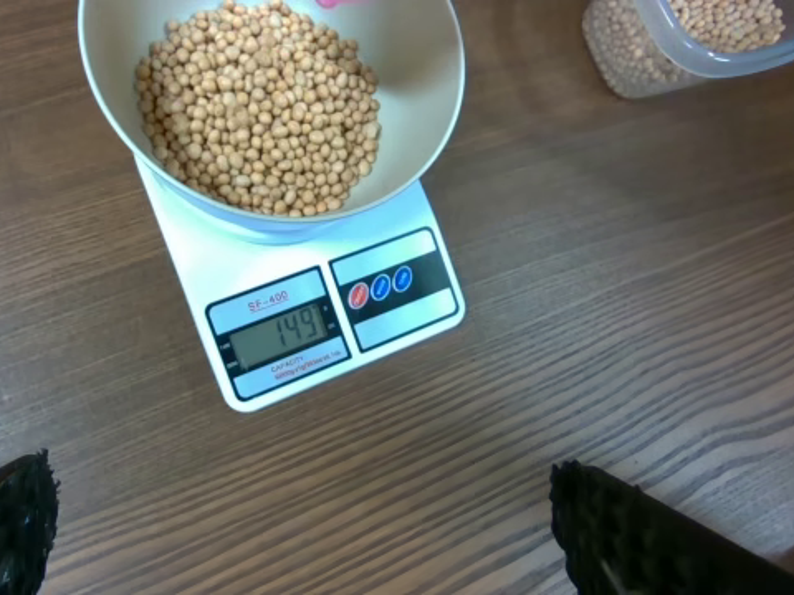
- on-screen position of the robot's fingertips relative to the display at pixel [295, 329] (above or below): Below.
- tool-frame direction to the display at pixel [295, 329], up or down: Down.
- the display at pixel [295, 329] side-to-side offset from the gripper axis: Left: 1.2 centimetres.
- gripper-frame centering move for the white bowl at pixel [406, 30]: Right: 4.6 centimetres; up: 7.5 centimetres.
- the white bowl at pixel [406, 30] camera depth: 27.6 centimetres.
